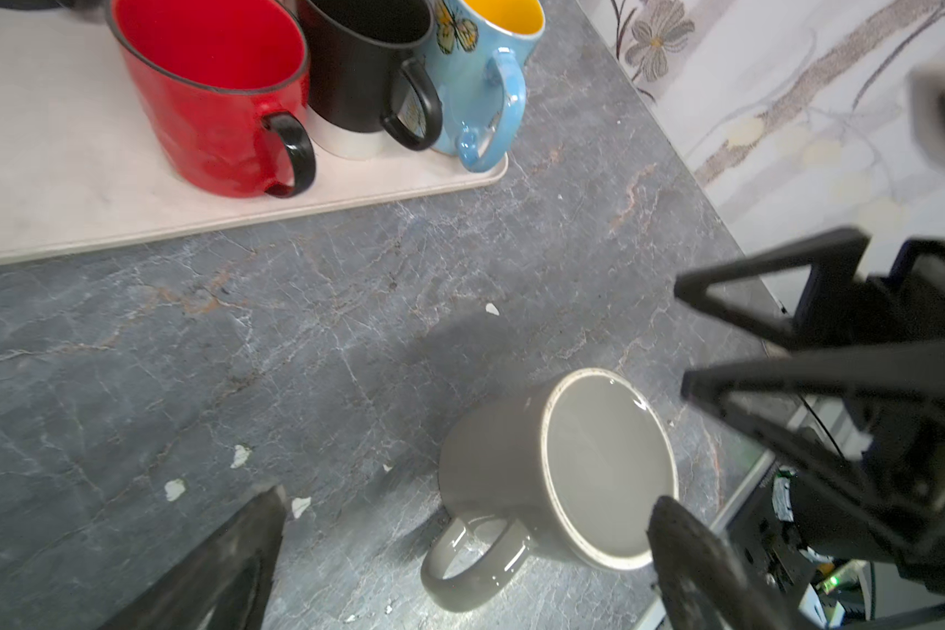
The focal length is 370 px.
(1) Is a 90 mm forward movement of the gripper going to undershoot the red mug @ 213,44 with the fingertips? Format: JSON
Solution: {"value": true}
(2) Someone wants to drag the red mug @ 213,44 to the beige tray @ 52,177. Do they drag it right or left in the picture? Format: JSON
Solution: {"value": "left"}
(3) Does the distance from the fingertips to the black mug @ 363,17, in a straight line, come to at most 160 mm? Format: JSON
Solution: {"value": false}
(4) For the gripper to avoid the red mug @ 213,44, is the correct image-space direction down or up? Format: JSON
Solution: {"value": "down"}
